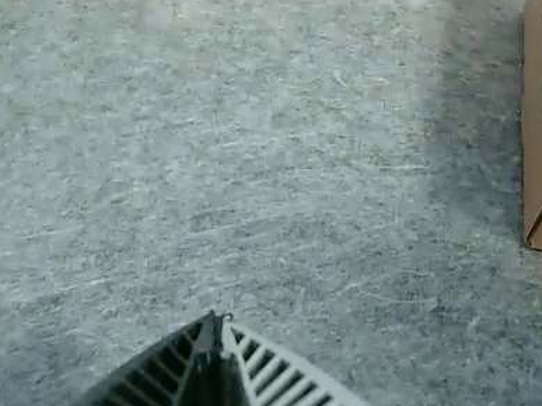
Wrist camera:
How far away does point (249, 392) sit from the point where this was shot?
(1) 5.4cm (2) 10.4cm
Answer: 2
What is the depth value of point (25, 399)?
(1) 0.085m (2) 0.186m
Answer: 2
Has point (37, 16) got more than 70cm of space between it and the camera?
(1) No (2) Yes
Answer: 1
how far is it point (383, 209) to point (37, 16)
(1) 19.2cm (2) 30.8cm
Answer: 1
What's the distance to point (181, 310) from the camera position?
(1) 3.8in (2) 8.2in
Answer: 2
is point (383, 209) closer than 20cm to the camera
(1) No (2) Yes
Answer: 1
